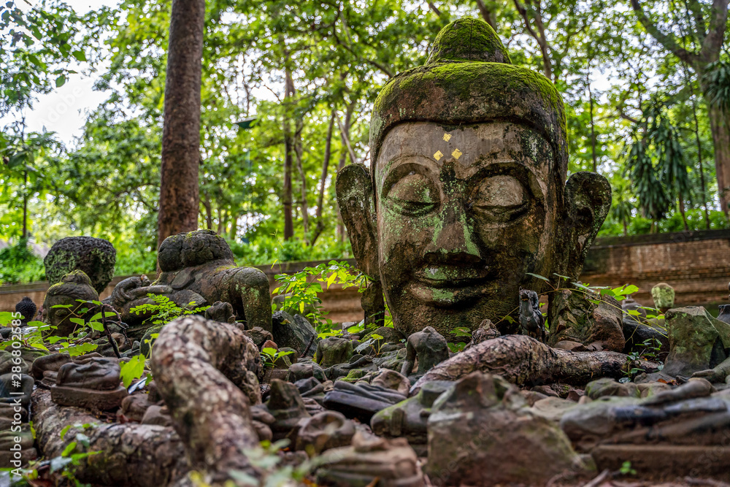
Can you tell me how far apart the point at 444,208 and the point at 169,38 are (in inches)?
154

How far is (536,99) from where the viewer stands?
309cm

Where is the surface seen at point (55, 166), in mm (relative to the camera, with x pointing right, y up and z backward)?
(-6322, 1568, -10891)

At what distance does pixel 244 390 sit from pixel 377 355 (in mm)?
1298

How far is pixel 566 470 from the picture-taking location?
1514 mm

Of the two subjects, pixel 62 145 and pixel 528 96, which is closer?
pixel 528 96

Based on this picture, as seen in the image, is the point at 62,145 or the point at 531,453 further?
the point at 62,145

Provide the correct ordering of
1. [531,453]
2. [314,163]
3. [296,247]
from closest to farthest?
[531,453]
[296,247]
[314,163]

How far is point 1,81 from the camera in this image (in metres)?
6.18

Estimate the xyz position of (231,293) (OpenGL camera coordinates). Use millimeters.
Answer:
(-878, -330, -3490)

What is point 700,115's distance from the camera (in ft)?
41.2

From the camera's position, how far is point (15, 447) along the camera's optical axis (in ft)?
6.65

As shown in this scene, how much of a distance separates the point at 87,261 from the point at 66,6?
3.98 m

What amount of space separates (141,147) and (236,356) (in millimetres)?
11234

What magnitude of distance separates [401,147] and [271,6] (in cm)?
796

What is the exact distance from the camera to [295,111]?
10055 millimetres

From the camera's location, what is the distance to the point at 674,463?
1.51 m

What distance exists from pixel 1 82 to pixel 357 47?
555cm

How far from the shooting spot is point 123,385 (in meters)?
2.32

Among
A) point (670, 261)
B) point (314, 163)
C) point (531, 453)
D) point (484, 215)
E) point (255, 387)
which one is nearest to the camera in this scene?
point (531, 453)

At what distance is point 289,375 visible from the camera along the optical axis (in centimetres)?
255

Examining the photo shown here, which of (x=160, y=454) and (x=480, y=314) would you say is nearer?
(x=160, y=454)

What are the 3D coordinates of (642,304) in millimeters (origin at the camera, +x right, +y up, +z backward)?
(3455, -763, -6625)
